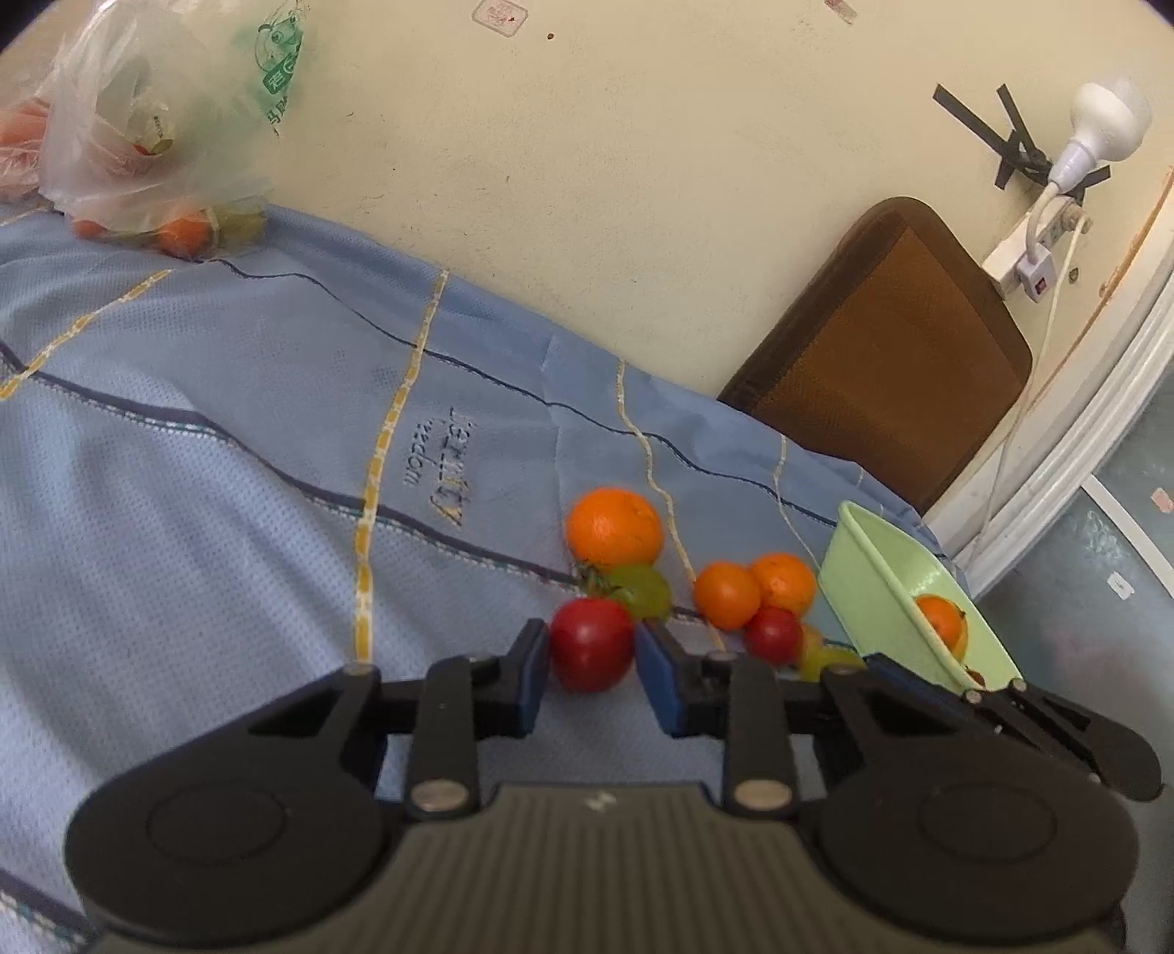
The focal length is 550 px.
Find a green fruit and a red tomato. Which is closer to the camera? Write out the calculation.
Green fruit: pixel (637, 588), depth ≈ 19.6 cm
Red tomato: pixel (593, 634), depth ≈ 14.7 cm
Depths: 14.7 < 19.6
Answer: red tomato
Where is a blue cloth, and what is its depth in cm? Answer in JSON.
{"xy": [185, 455], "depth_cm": 13.9}
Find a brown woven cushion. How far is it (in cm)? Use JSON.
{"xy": [894, 365], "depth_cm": 46.3}
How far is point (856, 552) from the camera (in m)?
0.321
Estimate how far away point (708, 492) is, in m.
0.360
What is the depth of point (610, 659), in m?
0.147
